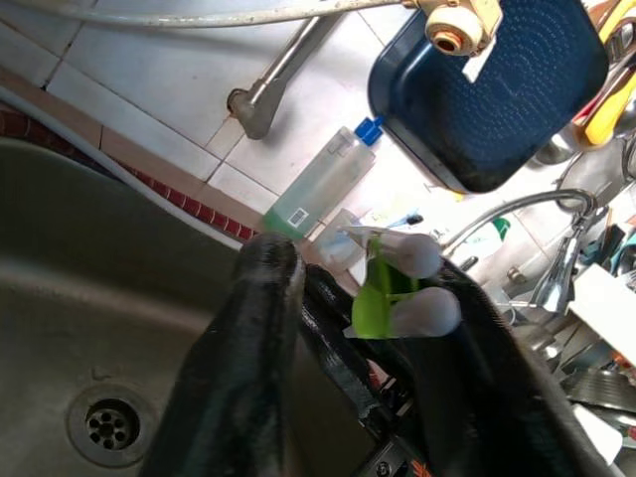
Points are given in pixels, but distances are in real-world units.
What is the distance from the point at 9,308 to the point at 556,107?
67.3cm

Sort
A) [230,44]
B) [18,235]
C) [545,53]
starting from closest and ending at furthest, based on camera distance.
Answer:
[18,235] → [230,44] → [545,53]

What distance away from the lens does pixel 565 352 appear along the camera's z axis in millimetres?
833

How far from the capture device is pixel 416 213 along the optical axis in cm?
55.9

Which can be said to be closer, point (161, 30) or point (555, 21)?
point (161, 30)

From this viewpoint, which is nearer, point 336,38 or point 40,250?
point 40,250

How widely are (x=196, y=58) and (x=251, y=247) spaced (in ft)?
1.312

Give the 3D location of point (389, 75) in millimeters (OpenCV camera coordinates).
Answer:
(84, -203, 496)

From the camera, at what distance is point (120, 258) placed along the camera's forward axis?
0.421m

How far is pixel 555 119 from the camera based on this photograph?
54.5cm

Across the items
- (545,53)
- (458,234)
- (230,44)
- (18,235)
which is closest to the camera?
(18,235)

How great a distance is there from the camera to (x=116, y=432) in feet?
1.232

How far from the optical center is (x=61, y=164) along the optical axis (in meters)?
0.345

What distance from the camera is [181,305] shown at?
1.618 feet

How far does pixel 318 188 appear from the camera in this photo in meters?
0.517

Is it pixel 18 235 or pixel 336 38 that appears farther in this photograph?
pixel 336 38

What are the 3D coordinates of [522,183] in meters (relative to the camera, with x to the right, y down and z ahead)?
(0.362, -0.099, 0.716)

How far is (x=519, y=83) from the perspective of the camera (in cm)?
50.5

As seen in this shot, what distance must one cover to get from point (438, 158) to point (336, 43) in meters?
0.207

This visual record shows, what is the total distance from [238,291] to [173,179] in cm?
41.3

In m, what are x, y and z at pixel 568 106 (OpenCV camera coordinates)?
(0.335, -0.178, 0.537)

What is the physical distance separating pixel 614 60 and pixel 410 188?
0.357m

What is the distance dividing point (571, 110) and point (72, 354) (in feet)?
2.188
